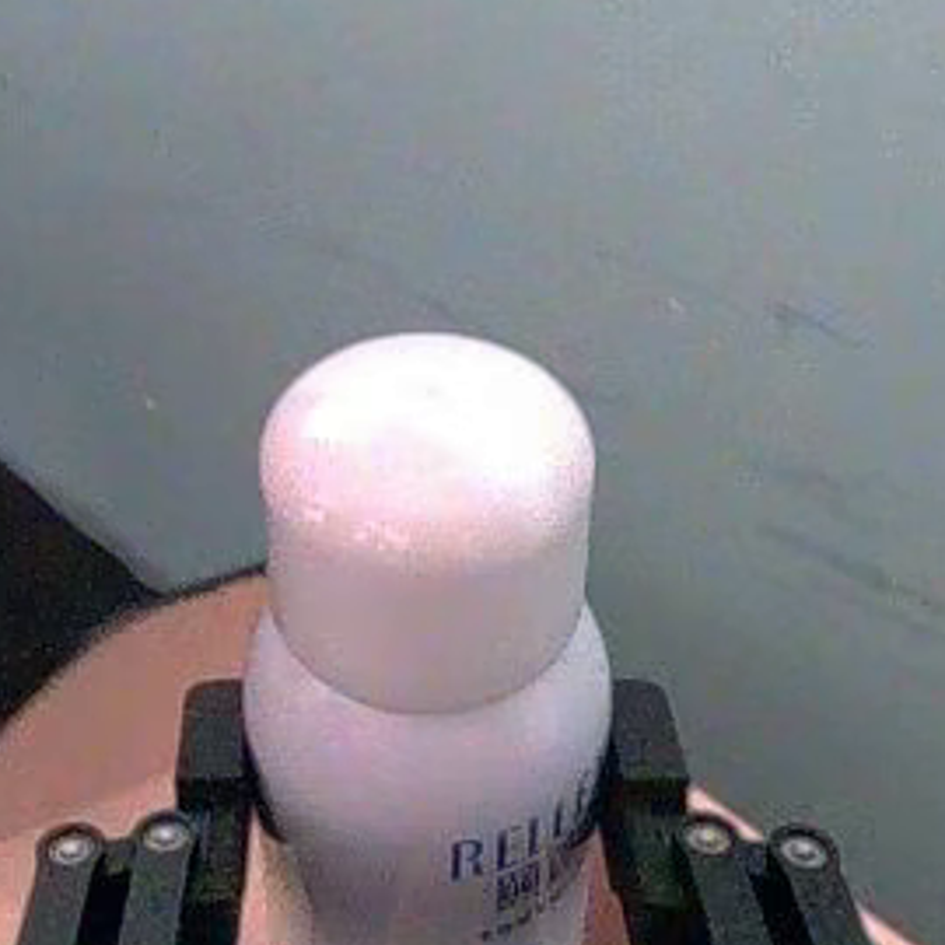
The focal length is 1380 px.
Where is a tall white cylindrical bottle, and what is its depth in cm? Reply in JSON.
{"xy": [428, 680], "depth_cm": 13.0}
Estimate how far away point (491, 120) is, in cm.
42.7
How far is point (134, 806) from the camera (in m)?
0.355
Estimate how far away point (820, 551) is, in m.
0.369
